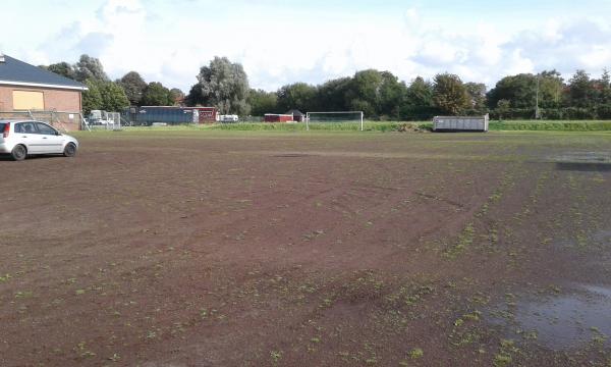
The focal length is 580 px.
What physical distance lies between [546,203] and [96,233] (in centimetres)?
874

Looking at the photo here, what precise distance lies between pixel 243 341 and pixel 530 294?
10.5 feet

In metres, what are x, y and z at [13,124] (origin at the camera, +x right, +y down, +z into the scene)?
(-10.79, -2.17, 21.34)

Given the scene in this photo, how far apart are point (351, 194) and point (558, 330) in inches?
323

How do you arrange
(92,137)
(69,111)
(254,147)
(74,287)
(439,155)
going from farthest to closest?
(69,111)
(92,137)
(254,147)
(439,155)
(74,287)

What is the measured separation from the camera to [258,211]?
427 inches

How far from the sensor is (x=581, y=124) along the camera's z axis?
236ft

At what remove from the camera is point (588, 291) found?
6293mm

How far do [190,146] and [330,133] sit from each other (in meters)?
30.6

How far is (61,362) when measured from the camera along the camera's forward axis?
14.5 ft

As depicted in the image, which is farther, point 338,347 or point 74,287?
point 74,287

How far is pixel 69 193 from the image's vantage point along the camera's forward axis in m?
13.3

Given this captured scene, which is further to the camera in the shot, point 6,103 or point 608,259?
point 6,103

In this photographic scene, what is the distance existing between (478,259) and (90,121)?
76.8 meters

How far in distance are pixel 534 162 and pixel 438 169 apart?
5.10m

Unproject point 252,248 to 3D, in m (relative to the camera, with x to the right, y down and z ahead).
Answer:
(-0.74, 0.90, 8.02)

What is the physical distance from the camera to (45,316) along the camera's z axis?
17.6ft

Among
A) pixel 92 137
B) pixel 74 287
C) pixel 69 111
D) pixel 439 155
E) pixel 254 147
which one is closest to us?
pixel 74 287

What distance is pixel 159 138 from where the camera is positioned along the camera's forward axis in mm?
44375

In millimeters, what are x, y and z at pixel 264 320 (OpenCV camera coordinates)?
(-379, 1260, 5309)

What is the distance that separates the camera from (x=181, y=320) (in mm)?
5281

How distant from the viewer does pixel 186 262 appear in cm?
726

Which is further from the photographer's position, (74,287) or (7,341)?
(74,287)
